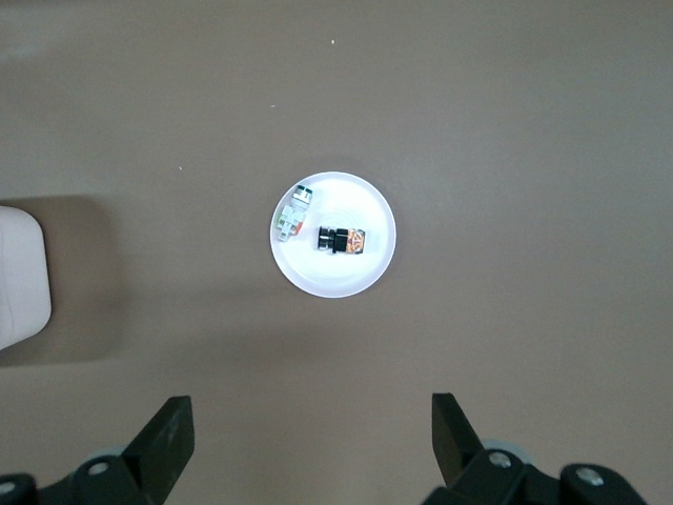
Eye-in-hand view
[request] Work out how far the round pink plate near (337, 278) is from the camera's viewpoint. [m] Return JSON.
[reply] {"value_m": 0.617}
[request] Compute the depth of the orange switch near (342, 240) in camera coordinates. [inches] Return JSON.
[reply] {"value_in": 23.2}
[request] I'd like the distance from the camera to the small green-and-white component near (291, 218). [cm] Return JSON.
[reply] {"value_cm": 57.9}
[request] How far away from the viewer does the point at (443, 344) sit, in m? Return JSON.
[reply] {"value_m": 0.623}
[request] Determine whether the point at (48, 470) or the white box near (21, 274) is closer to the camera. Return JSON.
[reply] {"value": "white box near (21, 274)"}
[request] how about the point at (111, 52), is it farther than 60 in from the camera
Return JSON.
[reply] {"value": false}
